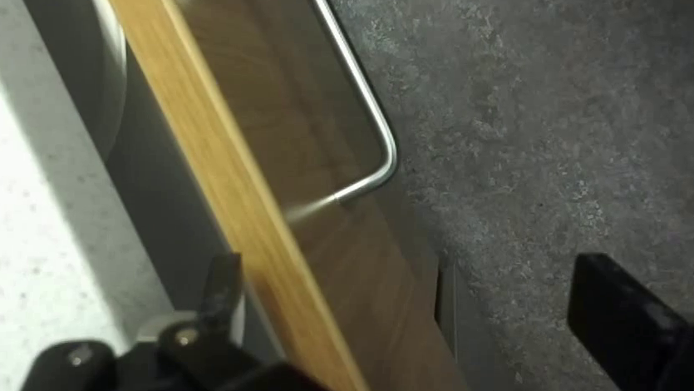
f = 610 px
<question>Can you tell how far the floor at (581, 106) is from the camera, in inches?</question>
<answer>It's 36.0 in away.</answer>
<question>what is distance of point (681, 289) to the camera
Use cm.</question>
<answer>92.3 cm.</answer>
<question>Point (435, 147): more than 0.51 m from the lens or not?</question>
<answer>Yes.</answer>
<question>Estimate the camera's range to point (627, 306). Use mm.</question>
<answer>Point (627, 306) sits about 139 mm away.</answer>
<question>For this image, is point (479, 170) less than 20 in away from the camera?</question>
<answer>No.</answer>
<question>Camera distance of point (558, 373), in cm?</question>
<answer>The depth is 96.4 cm.</answer>
